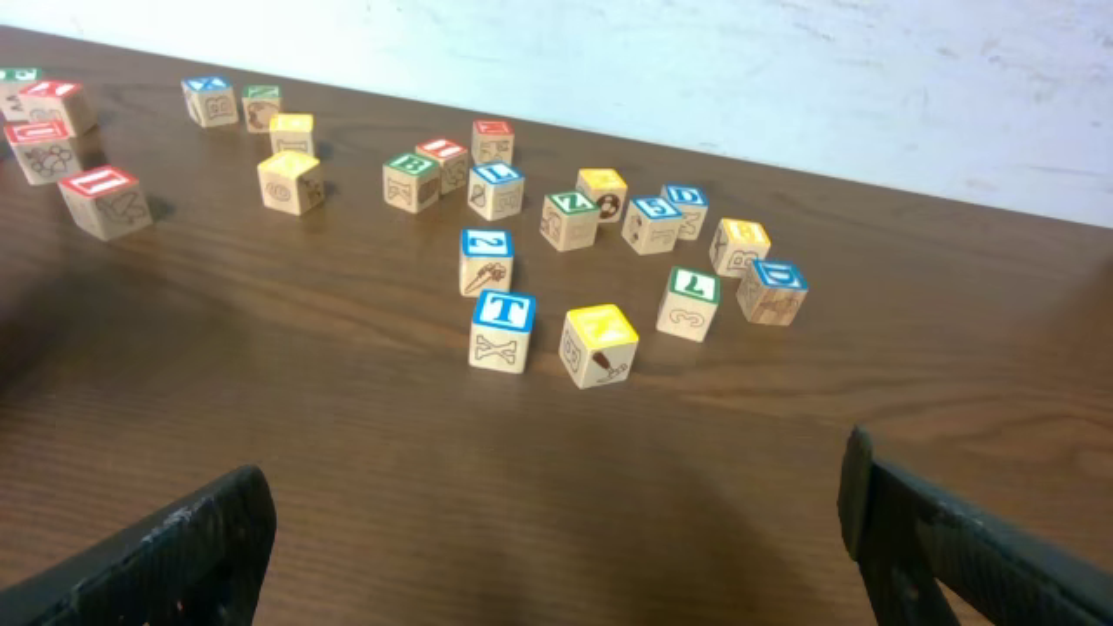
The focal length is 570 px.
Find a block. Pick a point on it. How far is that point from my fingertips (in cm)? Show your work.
Where the fingertips would meet: pixel (550, 517), depth ≈ 9.5 cm
Block: pixel (597, 338), depth ≈ 28.4 cm
Ahead = object depth - fingertip depth = 28.4 - 9.5 = 18.9 cm
Right of the fingertips ≈ 2.3 cm
Down from the fingertips ≈ -2.1 cm
Total distance = √(ahead² + right² + down²) = √(18.9² + 2.3² + (-2.1)²) = 19.2 cm
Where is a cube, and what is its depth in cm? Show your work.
Position in the image: (101, 192)
Edges: (93, 169), (119, 235)
Apparent span = √((119 - 93)² + (235 - 169)²) = 71 px
Real span ≈ 4.3 cm
Distance = focal length · real span / apparent span = 570 · 4.3 / 71 = 34.5 cm
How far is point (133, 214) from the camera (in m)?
0.34
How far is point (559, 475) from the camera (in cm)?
25.3
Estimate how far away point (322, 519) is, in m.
0.22
